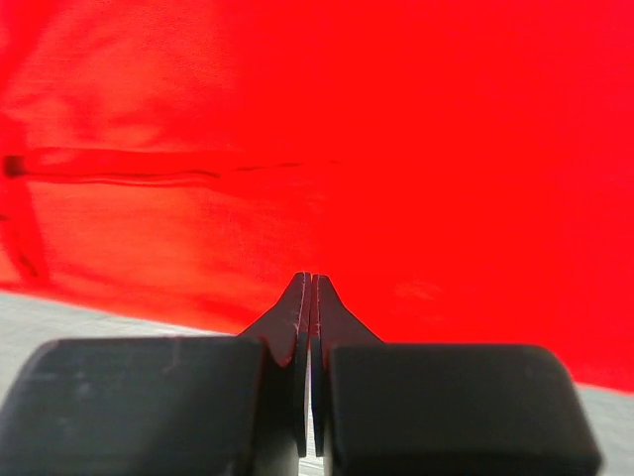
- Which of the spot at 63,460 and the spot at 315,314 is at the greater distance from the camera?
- the spot at 315,314
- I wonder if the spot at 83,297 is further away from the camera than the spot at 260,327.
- yes
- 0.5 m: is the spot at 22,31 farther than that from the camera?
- no
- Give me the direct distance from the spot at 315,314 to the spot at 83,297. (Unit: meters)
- 0.216 m
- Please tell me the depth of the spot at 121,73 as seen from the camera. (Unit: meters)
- 0.196 m
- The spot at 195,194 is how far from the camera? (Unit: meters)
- 0.207 m
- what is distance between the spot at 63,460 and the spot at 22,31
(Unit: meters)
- 0.252 m
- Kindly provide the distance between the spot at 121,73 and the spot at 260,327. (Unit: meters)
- 0.172 m
